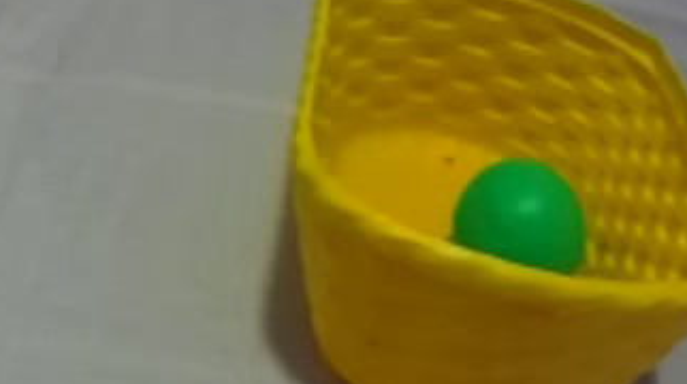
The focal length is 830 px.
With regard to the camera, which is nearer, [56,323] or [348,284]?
[348,284]

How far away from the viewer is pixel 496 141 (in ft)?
1.480

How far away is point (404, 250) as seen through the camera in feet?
0.781

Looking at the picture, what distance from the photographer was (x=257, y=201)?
386mm

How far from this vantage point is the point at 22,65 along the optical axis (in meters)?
0.427

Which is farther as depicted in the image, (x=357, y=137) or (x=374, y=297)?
(x=357, y=137)

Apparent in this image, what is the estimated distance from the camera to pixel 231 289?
34.2 cm

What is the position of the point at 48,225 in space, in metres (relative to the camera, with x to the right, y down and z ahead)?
(-0.128, 0.014, 0.344)

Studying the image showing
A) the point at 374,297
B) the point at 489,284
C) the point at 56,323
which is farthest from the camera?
the point at 56,323

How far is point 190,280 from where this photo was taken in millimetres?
340

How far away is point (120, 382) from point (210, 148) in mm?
146

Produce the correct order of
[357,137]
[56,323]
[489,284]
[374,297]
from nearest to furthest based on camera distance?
[489,284] → [374,297] → [56,323] → [357,137]

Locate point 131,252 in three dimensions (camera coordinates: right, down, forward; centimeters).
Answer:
(-9.0, 2.6, 34.4)

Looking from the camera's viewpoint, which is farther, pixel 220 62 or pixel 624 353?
pixel 220 62

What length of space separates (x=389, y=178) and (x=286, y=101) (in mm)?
74

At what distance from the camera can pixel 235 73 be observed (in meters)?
0.459

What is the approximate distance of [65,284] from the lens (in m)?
0.323

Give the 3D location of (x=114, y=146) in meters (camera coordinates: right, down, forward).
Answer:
(-0.111, -0.023, 0.393)

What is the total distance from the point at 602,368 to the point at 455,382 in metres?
0.053

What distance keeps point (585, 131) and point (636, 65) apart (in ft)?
0.156

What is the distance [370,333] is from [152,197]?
0.145 metres

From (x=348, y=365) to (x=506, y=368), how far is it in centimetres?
6.0

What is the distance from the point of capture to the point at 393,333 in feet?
0.876
